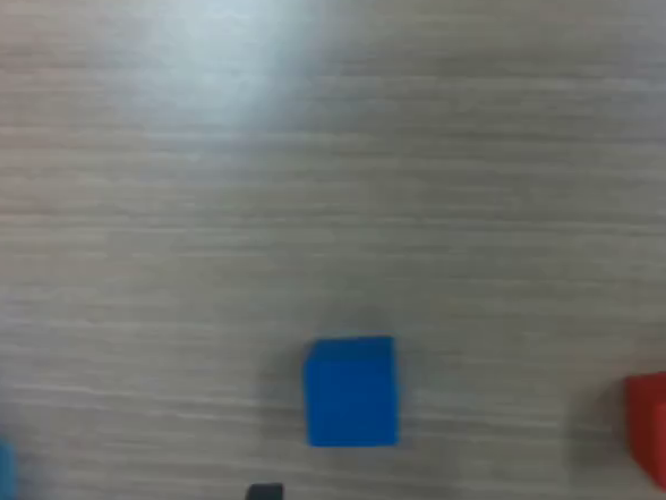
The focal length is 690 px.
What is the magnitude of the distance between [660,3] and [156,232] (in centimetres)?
16.4

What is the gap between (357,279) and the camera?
216 mm

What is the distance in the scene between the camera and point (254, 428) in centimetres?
22.4

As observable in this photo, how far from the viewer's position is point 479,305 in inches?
8.40

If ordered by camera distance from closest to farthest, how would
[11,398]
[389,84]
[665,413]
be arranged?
[665,413]
[389,84]
[11,398]

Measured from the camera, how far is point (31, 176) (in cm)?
22.0

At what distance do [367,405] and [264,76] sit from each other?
0.102m

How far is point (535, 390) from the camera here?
215mm

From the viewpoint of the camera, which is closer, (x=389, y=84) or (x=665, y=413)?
(x=665, y=413)

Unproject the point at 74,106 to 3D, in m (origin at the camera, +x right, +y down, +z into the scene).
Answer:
(-0.080, -0.044, 0.217)

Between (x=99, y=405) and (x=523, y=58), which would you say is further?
(x=99, y=405)

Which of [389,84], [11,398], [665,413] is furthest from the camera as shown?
[11,398]

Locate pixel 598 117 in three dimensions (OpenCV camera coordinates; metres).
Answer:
(0.078, -0.039, 0.205)

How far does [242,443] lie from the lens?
224mm

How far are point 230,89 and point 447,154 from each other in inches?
2.72

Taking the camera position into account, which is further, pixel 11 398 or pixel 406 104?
pixel 11 398

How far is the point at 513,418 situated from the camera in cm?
21.6

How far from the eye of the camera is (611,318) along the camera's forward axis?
0.211 m

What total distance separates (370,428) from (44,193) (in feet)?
0.409

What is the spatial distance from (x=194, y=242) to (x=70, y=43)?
7.0 cm

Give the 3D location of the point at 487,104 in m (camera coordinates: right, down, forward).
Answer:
(0.046, -0.043, 0.207)

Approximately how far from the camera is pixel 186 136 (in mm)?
215

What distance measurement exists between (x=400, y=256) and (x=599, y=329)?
0.064 metres
